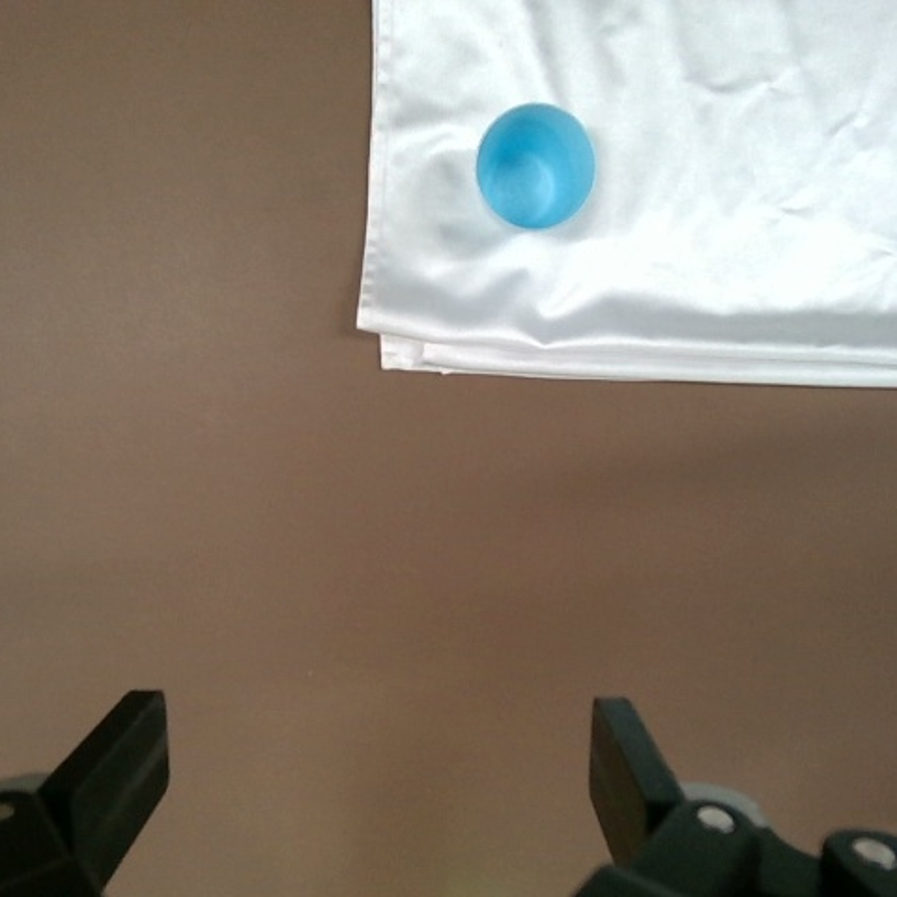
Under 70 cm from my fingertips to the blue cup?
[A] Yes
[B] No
A
